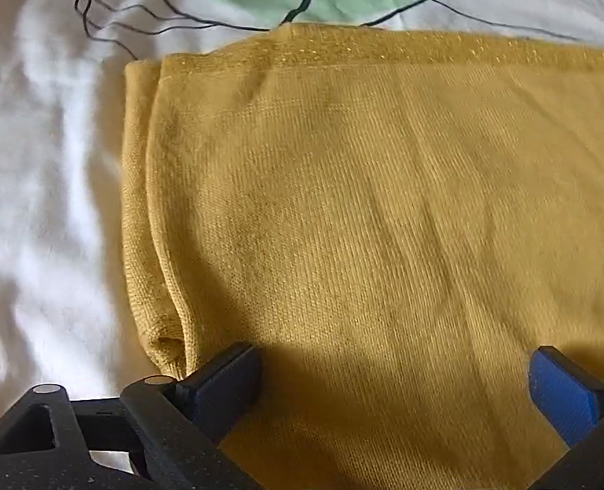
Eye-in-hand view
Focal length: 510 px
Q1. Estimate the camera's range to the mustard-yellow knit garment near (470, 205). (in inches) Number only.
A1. 7.2

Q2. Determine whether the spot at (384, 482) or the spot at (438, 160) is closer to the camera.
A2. spot at (384, 482)

